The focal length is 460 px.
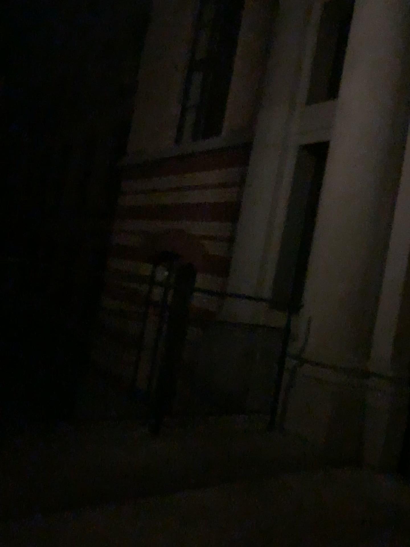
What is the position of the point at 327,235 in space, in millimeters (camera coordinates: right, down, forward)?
(1036, -275, 3896)

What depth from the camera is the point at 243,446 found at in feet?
10.4

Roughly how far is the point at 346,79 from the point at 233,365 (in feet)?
8.51

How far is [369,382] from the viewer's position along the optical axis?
11.9ft

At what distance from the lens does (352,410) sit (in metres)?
3.61

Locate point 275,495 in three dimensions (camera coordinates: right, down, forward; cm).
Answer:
(43, 137, 276)

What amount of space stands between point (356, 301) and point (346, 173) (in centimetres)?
106

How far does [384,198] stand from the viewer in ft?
12.4

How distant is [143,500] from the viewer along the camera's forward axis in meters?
2.44

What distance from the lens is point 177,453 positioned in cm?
283

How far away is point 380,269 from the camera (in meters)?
3.86

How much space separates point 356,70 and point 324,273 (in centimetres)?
174

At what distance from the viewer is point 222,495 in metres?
2.64

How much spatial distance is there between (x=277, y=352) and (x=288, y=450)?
29.9 inches

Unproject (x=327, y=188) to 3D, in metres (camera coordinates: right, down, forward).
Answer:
(1.05, -0.68, 3.94)

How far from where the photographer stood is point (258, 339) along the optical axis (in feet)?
11.7
